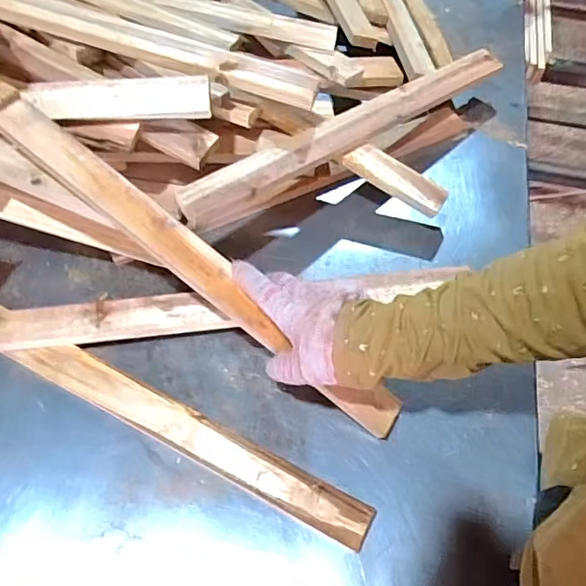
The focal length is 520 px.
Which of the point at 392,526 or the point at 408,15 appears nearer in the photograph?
the point at 392,526

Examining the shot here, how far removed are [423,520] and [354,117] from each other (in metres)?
0.438

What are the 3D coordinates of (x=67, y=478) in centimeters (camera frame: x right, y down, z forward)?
(-20.4, 16.8, 47.4)

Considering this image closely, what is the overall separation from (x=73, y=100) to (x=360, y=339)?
0.362 metres

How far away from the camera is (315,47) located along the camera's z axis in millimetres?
678

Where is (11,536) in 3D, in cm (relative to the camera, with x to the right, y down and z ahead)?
(-24.3, 21.0, 45.1)

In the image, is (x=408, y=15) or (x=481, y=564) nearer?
(x=481, y=564)

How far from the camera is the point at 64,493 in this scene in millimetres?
469

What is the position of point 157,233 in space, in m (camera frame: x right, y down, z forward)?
(-0.126, -0.056, 0.487)

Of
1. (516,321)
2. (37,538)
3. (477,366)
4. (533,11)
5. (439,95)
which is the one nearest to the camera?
(516,321)

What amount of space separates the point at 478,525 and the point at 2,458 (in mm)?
430

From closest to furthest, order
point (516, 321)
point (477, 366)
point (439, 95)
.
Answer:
point (516, 321) → point (477, 366) → point (439, 95)

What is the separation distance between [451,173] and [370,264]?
0.191 meters

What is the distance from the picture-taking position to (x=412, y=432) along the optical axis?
499 millimetres

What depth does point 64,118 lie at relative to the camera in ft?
1.676

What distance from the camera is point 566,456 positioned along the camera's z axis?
41.1 cm

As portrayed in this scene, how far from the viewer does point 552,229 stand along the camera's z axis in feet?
5.216

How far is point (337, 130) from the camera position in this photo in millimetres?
602

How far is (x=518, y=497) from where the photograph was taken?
46.7cm

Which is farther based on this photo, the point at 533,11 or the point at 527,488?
the point at 533,11

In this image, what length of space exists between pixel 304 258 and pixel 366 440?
0.729 feet

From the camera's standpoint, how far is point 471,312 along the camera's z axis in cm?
37.6

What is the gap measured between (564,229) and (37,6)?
1.493 meters
